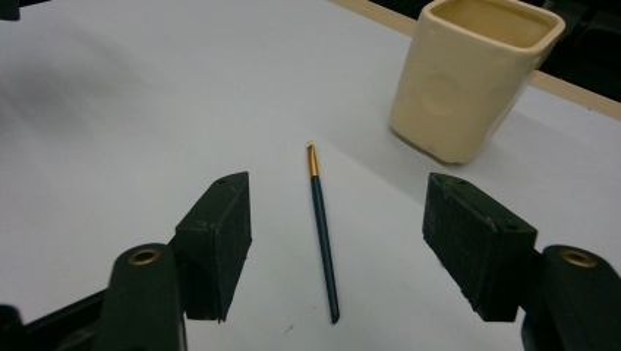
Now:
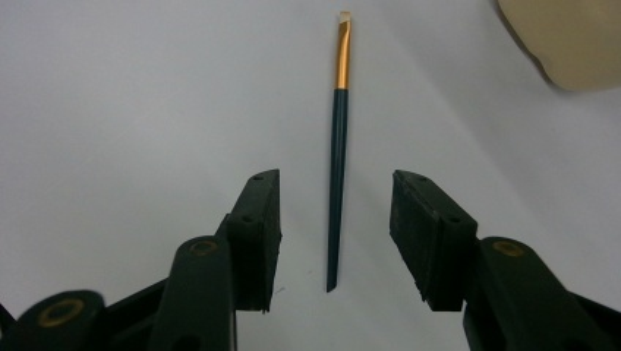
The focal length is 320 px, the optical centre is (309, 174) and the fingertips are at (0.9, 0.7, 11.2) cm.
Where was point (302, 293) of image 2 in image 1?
[309, 327]
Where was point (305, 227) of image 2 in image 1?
[304, 269]
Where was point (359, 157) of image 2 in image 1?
[337, 216]
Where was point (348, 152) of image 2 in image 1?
[328, 214]
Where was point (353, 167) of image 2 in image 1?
[334, 223]
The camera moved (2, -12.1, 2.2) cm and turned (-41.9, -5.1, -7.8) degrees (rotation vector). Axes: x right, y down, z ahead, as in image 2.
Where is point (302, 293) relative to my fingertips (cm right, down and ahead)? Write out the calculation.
In image 1: (309, 327)
Lens distortion: small
Without the rotation = (309, 327) rotated by (41.9, 5.1, 7.8) degrees = (334, 81)
Shift in y = 81 − 293 = -212 px
Pixels from centre = 81 − 174 = -93 px
Depth = (focal length × move down − pixels from centre × move ahead) / shift = (320 × (-12.1) − (-93) × 2.2) / (-212) = (-3872 − (-204.6)) / (-212) = -3667.4 / (-212) = 17.3 cm
Right of the camera = (x − centre x) × depth / focal length = (302 − 309) × 17.3 / 320 = -0.4 cm
Down from the camera = (y − centre y) × depth / focal length = (293 − 174) × 17.3 / 320 = 6.4 cm
From the fingertips = (right, down, depth) − fingertips = (-0.4, 6.4, 17.3) − (0.9, 0.7, 11.2) = (-1.3, 5.7, 6.1) cm
Between the fingers? no
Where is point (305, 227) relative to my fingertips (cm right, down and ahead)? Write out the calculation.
In image 1: (304, 269)
Lens distortion: small
Without the rotation = (304, 269) rotated by (41.9, 5.1, 7.8) degrees = (338, 23)
Shift in y = 23 − 227 = -204 px
Pixels from centre = 23 − 174 = -151 px
Depth = (focal length × move down − pixels from centre × move ahead) / shift = (320 × (-12.1) − (-151) × 2.2) / (-204) = (-3872 − (-332.2)) / (-204) = -3539.8 / (-204) = 17.4 cm
Right of the camera = (x − centre x) × depth / focal length = (305 − 309) × 17.4 / 320 = -0.2 cm
Down from the camera = (y − centre y) × depth / focal length = (227 − 174) × 17.4 / 320 = 2.9 cm
From the fingertips = (right, down, depth) − fingertips = (-0.2, 2.9, 17.4) − (0.9, 0.7, 11.2) = (-1.1, 2.2, 6.2) cm
Between the fingers? no
